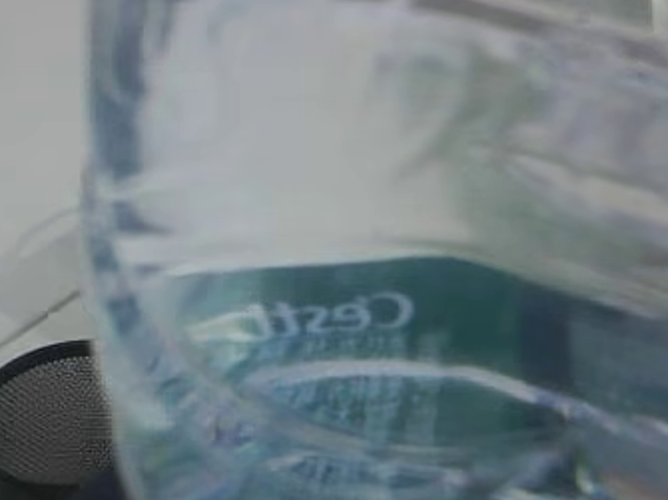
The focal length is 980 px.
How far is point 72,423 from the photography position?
0.415 meters

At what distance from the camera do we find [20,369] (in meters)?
0.422

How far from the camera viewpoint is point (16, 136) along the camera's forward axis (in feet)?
2.510

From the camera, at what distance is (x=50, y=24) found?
0.926 m

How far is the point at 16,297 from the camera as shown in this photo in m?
0.617

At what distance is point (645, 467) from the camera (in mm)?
98

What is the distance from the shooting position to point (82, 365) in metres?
0.439
